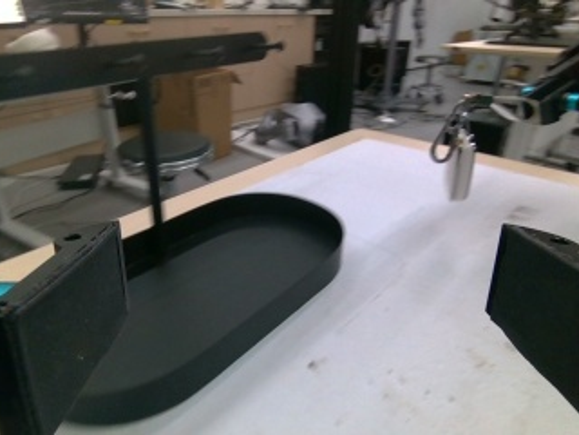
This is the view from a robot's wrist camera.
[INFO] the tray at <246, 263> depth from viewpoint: 37.4 cm
